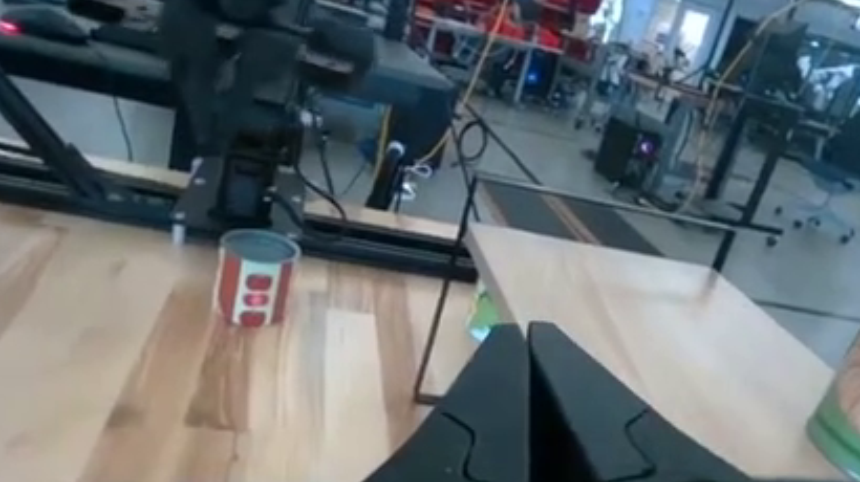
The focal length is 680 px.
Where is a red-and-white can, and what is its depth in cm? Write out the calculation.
Position in the image: (261, 254)
Endpoints: (250, 325), (262, 231)
Size in the image = sqrt((262 - 250)^2 + (325 - 231)^2) = 95 px
Actual size: about 8.0 cm
Depth = focal length * actual size / size in the image = 680 * 8.0 / 95 = 57.3 cm
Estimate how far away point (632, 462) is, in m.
0.063
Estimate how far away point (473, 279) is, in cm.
74.9
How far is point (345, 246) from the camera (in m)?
0.720
